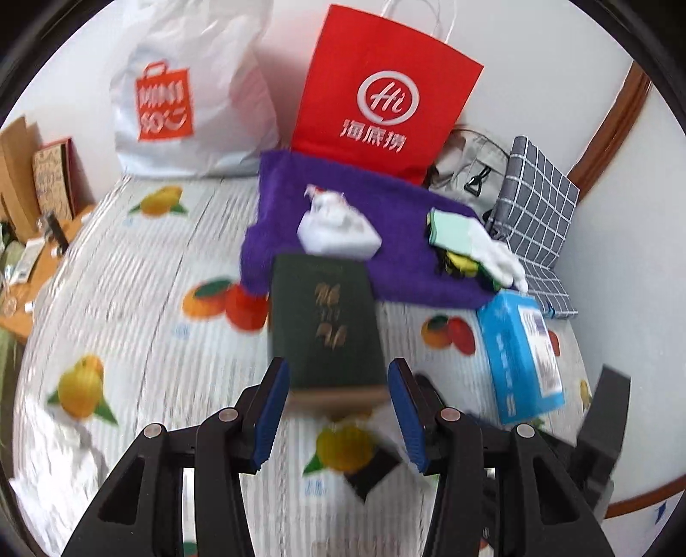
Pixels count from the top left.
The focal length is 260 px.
how wide would u say the dark green case is
Reply in plain English.

The real width of the dark green case is roughly 75 mm.

Could you work out the distance between the purple towel at column 401, row 271 and the red paper bag at column 386, row 91? Reply in plain English.

The straight-line distance between the purple towel at column 401, row 271 and the red paper bag at column 386, row 91 is 250 mm.

Which sits further from the lens, the red paper bag at column 386, row 91 or the dark green case? Reply in plain English.

Comparing the dark green case with the red paper bag at column 386, row 91, the object at greater depth is the red paper bag.

